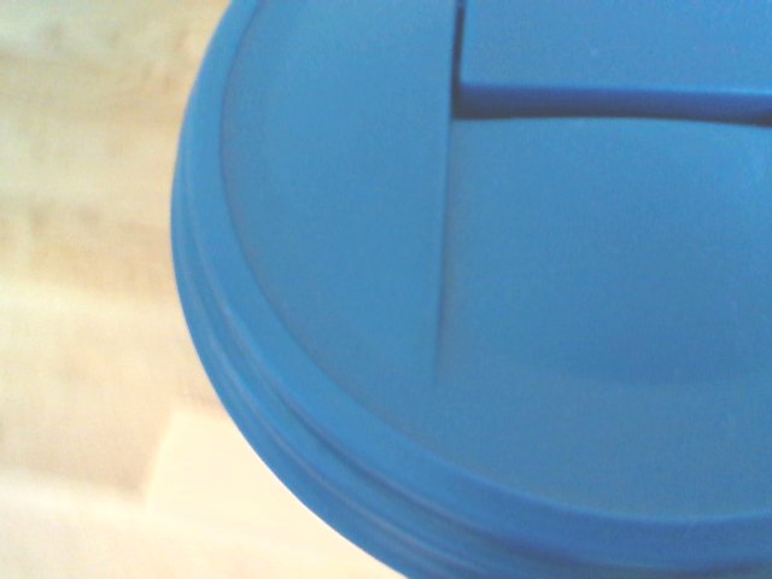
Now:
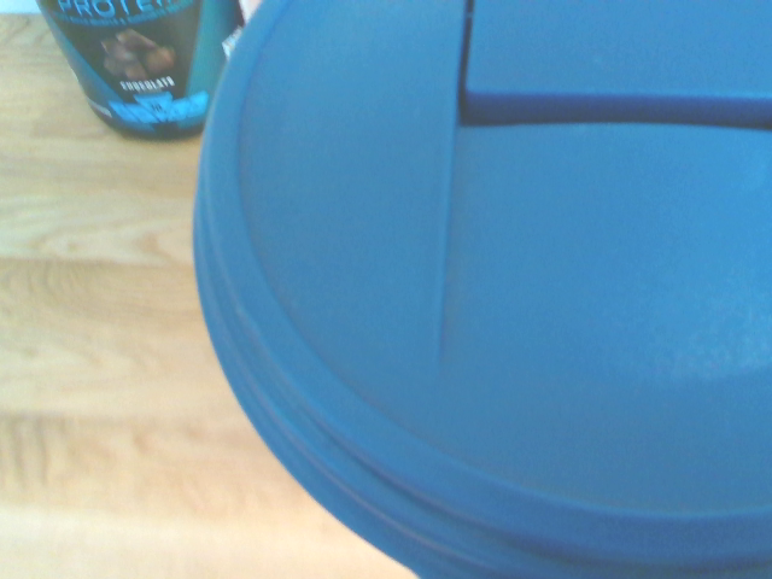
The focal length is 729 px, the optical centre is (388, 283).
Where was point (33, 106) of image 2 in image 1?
out of view
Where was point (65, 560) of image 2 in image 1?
out of view
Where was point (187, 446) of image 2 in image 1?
[87, 206]
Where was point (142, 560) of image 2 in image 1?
[37, 300]
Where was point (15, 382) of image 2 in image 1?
out of view
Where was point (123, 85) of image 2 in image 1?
out of view
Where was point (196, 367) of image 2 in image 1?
[102, 134]
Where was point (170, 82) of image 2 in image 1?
out of view
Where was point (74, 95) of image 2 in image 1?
out of view
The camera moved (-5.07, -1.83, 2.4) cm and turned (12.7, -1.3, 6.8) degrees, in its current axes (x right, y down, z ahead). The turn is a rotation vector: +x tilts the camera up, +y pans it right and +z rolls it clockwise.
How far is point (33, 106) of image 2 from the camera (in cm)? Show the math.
Same point in image 1: out of view, so can't triangulate
Depth by eye ≈ 52.7 cm
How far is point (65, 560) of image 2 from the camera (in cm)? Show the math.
Same point in image 1: out of view, so can't triangulate
Depth by eye ≈ 35.7 cm
